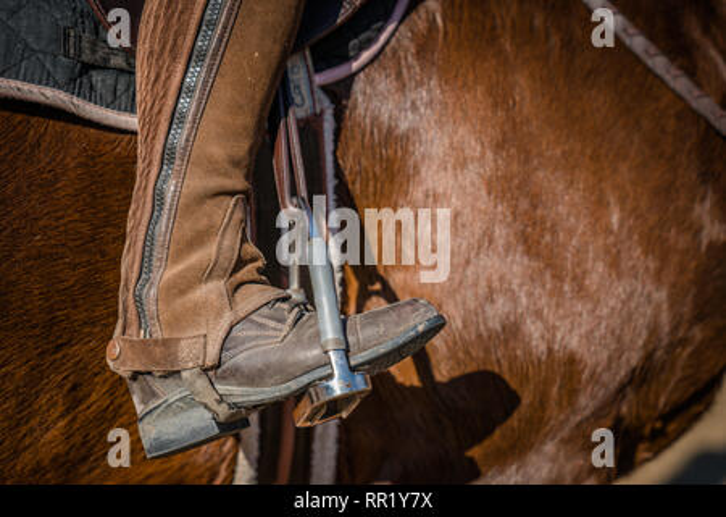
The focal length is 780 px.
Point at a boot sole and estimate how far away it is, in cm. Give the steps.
Location: (204, 425)
Endpoints: (142, 441), (442, 325)
Span in pixels = sqrt((442 - 142)^2 + (441 - 325)^2) = 322 px
Real span ≈ 27.0 cm
Depth = focal length * real span / span in pixels = 780 * 27.0 / 322 = 65.4 cm
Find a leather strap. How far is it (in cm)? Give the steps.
Location: (155, 354)
Endpoints: (107, 356), (204, 353)
Span in pixels = sqrt((204 - 107)^2 + (356 - 353)^2) = 97 px
Real span ≈ 7.9 cm
Depth = focal length * real span / span in pixels = 780 * 7.9 / 97 = 63.5 cm
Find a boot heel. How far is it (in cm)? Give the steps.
Location: (183, 427)
Endpoints: (139, 433), (247, 420)
Span in pixels = sqrt((247 - 139)^2 + (433 - 420)^2) = 109 px
Real span ≈ 9.2 cm
Depth = focal length * real span / span in pixels = 780 * 9.2 / 109 = 65.8 cm
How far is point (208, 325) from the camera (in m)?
0.642
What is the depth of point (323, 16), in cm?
72.2
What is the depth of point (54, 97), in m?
0.671
